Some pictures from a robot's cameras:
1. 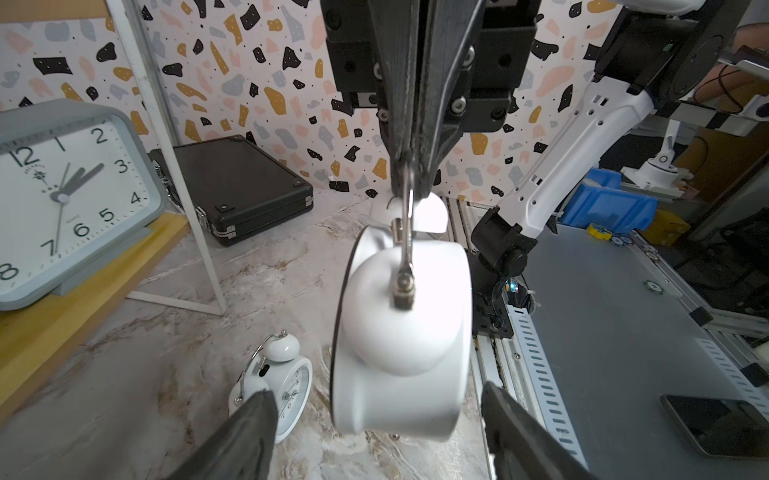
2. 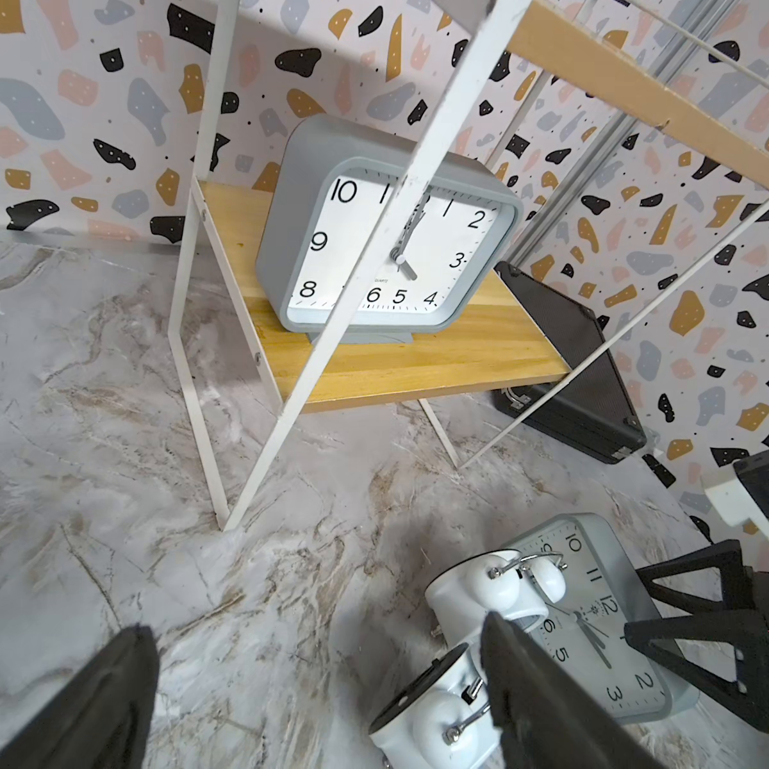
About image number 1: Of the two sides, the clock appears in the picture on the left.
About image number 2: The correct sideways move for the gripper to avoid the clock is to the left.
